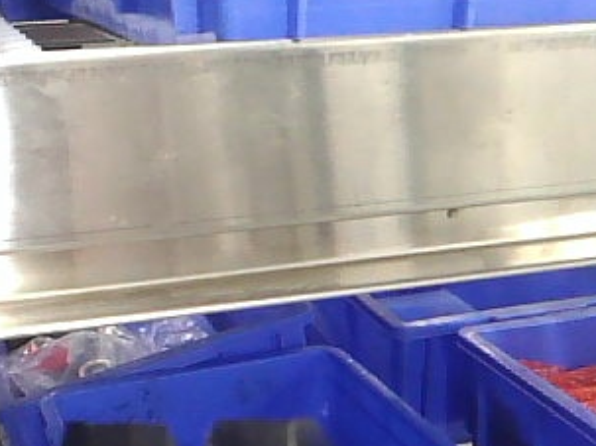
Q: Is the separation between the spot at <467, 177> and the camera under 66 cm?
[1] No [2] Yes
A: 2
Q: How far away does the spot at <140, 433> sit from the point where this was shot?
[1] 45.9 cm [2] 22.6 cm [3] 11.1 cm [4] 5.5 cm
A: 3
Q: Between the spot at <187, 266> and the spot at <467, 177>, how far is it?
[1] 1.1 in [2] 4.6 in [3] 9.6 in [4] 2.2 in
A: 2
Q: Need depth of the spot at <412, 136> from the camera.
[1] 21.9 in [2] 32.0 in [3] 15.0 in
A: 3
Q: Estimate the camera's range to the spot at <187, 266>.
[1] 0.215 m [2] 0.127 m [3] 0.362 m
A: 3
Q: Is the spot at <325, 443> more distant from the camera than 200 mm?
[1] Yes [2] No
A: 2
